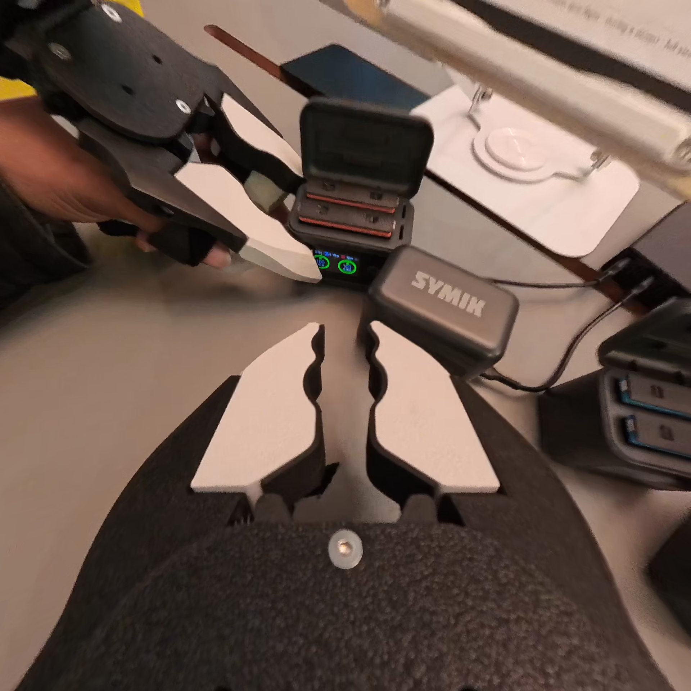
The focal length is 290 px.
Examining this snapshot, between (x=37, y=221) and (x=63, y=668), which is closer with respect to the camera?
(x=63, y=668)

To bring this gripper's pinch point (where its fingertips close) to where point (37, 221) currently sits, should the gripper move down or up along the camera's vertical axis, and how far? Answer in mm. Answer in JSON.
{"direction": "up", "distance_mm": 58}

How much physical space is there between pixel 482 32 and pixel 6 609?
14.48 inches

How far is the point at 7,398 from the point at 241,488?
0.661 ft

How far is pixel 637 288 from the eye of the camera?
21.7 centimetres

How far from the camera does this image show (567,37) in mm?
151

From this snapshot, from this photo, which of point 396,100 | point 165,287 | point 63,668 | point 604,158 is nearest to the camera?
point 63,668

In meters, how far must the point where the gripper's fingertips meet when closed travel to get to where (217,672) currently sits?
0.119

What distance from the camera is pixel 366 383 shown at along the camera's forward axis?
0.620ft

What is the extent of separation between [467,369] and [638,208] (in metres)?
0.292

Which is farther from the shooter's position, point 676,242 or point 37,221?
point 676,242

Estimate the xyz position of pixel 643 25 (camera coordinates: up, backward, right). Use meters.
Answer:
(0.151, -0.137, 0.140)

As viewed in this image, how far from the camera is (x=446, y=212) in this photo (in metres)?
0.258

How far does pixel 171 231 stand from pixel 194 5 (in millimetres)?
453

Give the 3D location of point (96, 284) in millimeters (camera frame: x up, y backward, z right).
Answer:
(42, -202, -173)

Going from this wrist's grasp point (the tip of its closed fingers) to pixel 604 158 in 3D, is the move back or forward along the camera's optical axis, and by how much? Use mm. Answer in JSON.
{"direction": "forward", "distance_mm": 118}

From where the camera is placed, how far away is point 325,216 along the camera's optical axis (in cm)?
17.1

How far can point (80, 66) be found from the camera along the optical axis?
0.114 meters

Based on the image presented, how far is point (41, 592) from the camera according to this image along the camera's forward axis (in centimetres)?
13.4

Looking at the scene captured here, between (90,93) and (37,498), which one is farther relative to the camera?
(37,498)

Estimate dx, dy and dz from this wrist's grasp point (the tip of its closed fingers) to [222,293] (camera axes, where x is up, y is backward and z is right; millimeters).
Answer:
(29, -63, -88)

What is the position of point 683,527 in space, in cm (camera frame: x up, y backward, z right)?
(-9.5, -15.1, 17.6)

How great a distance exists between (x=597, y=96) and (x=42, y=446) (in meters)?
0.341

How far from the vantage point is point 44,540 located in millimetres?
142

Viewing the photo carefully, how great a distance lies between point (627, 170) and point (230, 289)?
1.336 ft

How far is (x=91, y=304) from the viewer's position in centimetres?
19.5

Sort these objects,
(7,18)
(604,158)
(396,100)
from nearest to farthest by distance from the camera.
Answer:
(7,18) → (604,158) → (396,100)
